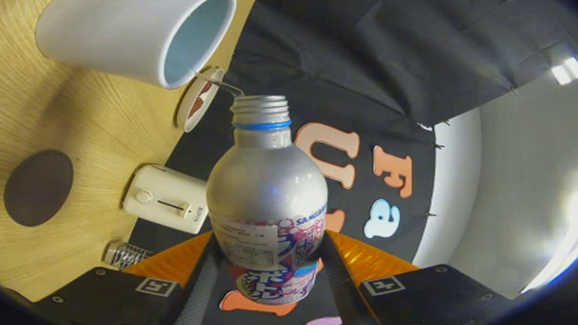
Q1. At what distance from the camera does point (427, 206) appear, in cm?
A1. 112.0

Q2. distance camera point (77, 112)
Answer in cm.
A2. 13.9

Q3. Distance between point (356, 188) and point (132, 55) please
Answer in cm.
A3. 99.7

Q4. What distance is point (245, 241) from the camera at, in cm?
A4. 10.8

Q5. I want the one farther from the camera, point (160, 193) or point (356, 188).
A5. point (356, 188)

